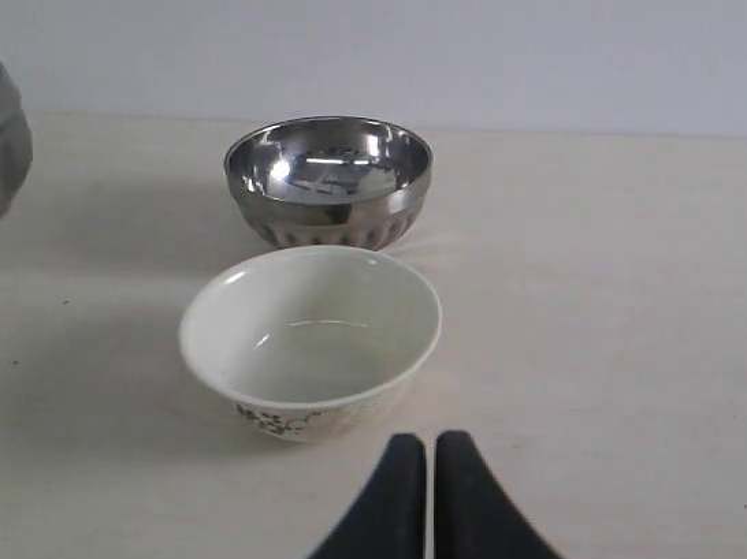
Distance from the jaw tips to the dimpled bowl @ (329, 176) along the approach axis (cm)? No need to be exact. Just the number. 39
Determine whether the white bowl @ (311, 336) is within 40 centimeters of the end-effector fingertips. Yes
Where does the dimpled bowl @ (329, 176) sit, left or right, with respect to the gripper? left
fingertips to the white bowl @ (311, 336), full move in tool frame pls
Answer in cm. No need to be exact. left: 7 / down: 9 / forward: 26
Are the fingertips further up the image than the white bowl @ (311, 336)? No
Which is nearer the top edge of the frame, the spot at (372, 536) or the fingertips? The fingertips
